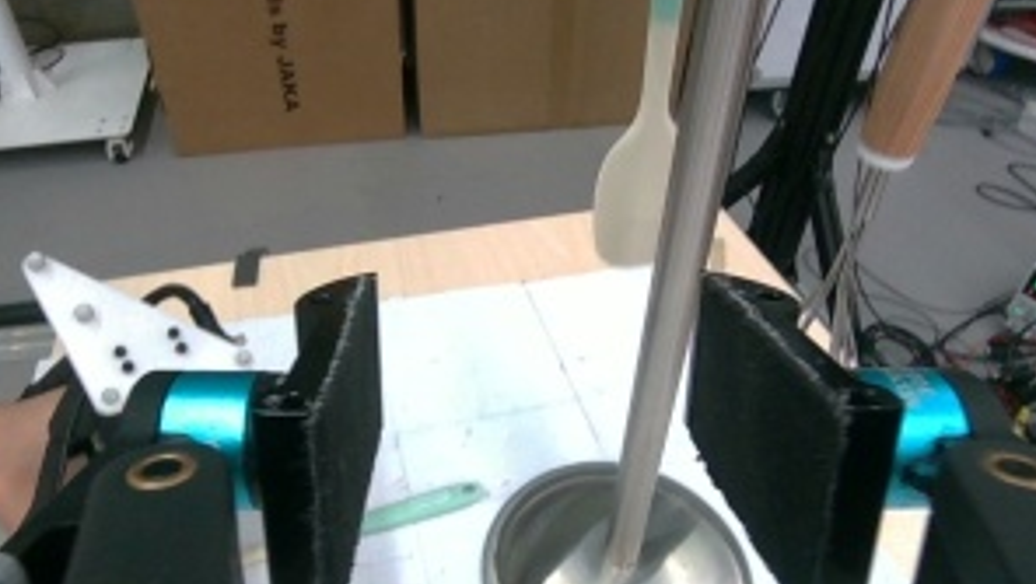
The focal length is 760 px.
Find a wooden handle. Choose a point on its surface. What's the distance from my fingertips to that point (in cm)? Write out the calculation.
Where the fingertips would meet: pixel (519, 350), depth ≈ 11.2 cm
Wooden handle: pixel (908, 99), depth ≈ 22.1 cm
Ahead = object depth - fingertip depth = 22.1 - 11.2 = 10.9 cm
Right of the fingertips ≈ 12.2 cm
Down from the fingertips ≈ -6.7 cm
Distance = √(ahead² + right² + down²) = √(10.9² + 12.2² + (-6.7)²) = 17.7 cm
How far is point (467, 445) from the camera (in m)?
0.493
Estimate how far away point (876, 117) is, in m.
0.232
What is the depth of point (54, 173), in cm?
195.7
